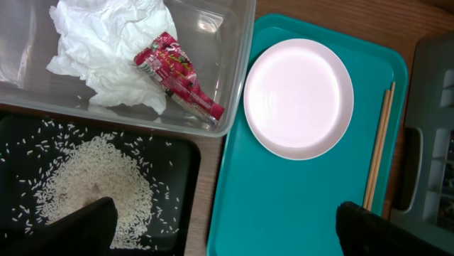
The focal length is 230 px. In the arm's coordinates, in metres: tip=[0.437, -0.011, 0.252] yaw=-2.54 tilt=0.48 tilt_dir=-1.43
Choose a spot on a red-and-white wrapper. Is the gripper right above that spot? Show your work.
Red-and-white wrapper: pixel (163, 60)
Where the gripper would land: (187, 145)
Gap right in the picture: about -0.035 m
Gap up in the picture: about 0.112 m
Picture right, in the arm's axes = (cos(yaw), sin(yaw)) = (cos(-2.54), sin(-2.54)) = (-0.824, -0.566)
Picture up, in the arm's axes = (-sin(yaw), cos(yaw)) = (0.566, -0.824)
Move = gap right * picture right + gap up * picture up = -0.035 * (-0.824, -0.566) + 0.112 * (0.566, -0.824) = (0.092, -0.072) m
Goal = tip + move = (0.437, -0.011) + (0.092, -0.072) = (0.529, -0.083) m
Length of the move = sqrt(0.092^2 + (-0.072)^2) = 0.117 m
Lined up (within 0.02 m)? 0.117 >= 0.02, so no
